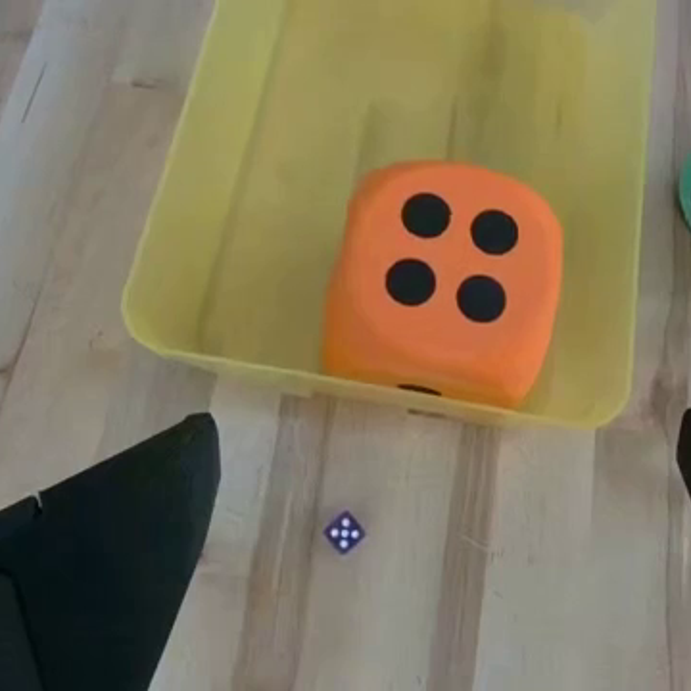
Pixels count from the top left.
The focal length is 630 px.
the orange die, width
7.8 centimeters
